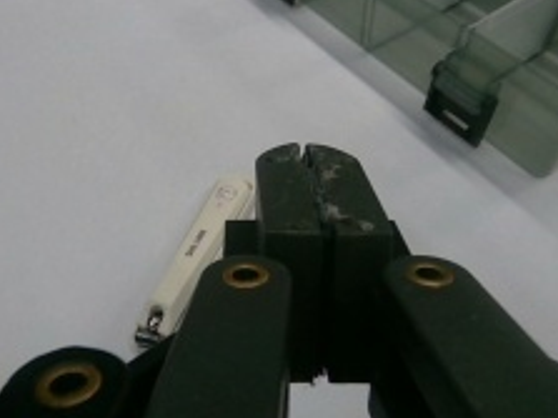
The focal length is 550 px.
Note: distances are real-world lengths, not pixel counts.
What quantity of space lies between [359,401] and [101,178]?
12.5cm

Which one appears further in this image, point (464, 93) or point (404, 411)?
point (464, 93)

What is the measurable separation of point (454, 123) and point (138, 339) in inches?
5.48

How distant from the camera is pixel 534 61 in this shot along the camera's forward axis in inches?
9.43

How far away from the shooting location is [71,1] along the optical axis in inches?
10.86

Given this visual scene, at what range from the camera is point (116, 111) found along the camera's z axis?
0.230m

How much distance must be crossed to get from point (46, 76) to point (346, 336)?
21.4 cm

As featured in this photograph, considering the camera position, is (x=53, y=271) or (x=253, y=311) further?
(x=53, y=271)

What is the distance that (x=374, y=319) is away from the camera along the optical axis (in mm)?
81

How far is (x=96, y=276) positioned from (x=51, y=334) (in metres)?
0.023

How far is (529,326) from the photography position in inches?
6.76

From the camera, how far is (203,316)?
0.215 ft

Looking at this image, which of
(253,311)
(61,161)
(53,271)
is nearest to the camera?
(253,311)

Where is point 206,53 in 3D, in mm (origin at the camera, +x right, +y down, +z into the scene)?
(-34, -72, 249)

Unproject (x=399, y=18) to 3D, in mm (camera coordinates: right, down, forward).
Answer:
(47, -75, 214)

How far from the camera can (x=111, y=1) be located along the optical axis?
27.5 cm

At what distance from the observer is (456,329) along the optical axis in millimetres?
65
